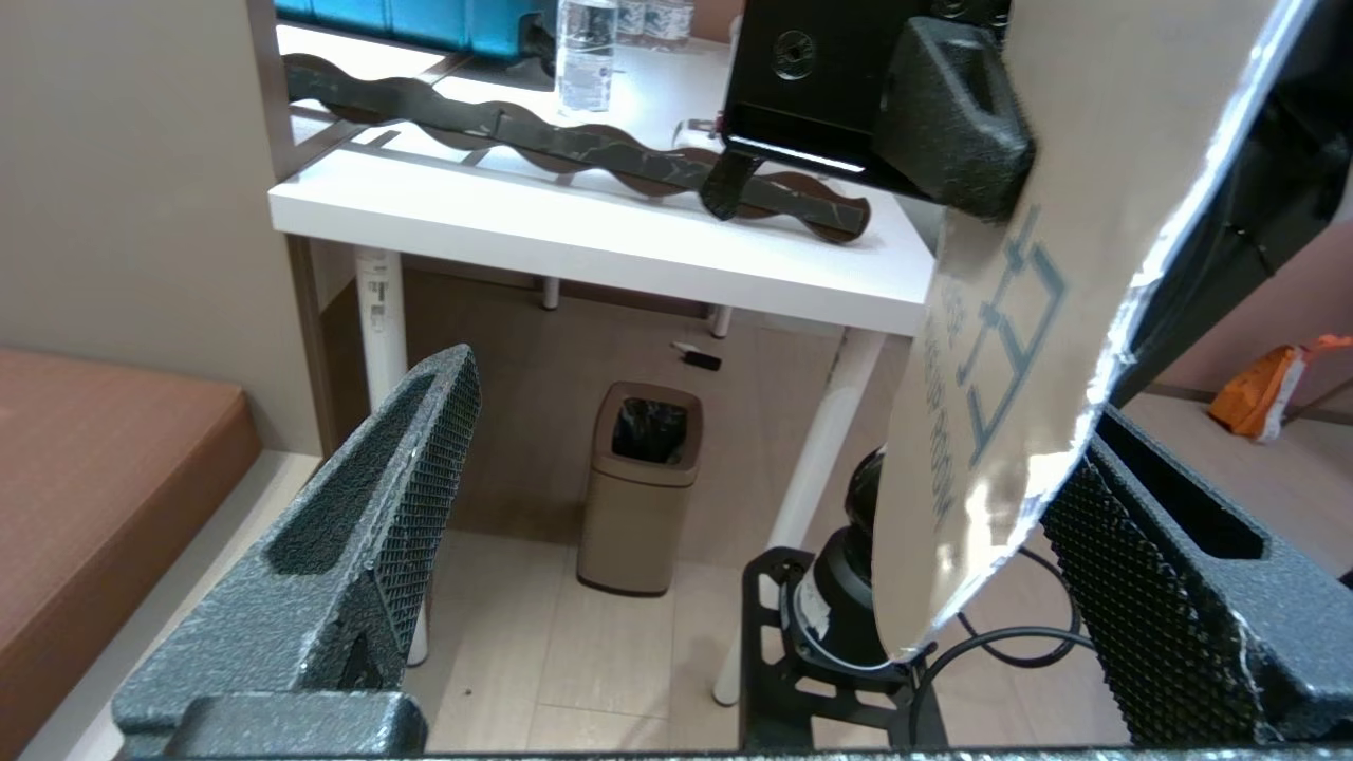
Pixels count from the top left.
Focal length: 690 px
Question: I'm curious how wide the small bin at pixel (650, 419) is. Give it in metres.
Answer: I'd put it at 0.147 metres.

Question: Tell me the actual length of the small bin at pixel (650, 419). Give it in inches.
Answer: 13.7 inches end to end.

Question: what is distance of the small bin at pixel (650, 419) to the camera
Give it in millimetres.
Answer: 1148 millimetres.

